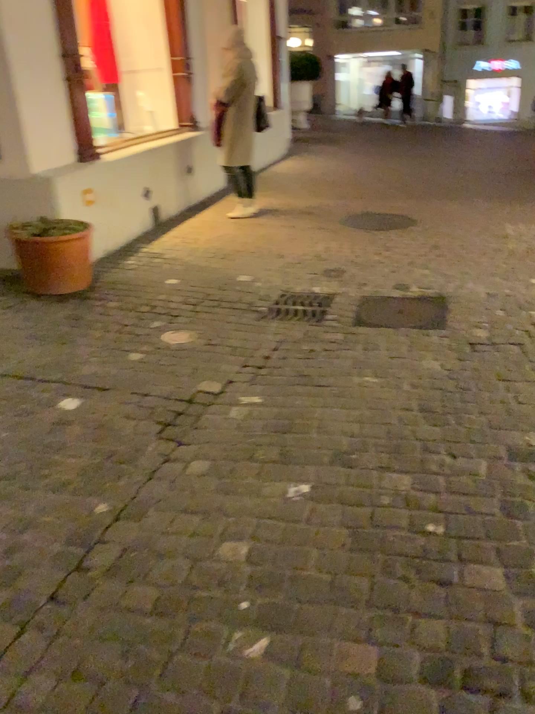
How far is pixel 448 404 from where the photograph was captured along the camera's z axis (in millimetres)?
2441

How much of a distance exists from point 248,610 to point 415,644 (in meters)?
0.43

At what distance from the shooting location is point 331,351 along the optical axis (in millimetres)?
3021

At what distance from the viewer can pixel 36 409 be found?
252cm

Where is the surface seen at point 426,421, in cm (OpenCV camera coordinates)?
(64, 29, 233)

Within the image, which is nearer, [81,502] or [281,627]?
[281,627]

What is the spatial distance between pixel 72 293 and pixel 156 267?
698 mm

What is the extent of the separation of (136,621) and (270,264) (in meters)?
3.16

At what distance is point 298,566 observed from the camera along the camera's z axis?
1666 millimetres

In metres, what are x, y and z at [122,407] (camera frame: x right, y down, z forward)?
(-0.63, 0.25, 2.56)

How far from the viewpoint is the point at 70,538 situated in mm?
1833

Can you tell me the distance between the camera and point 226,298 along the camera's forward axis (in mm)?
3785

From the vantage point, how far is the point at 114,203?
457 cm

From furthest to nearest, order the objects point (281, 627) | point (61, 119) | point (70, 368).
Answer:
point (61, 119) > point (70, 368) > point (281, 627)

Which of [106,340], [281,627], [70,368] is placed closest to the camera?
[281,627]

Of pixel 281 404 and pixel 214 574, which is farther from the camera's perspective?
pixel 281 404

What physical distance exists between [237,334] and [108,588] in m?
1.81

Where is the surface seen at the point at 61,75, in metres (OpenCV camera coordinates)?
(-1.44, -1.92, 4.11)

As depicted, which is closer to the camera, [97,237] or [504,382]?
[504,382]

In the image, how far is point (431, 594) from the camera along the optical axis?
1.54 m

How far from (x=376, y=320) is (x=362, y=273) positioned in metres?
0.90

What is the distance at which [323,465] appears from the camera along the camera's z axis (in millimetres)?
2117

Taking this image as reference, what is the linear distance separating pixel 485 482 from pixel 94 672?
1.33 m
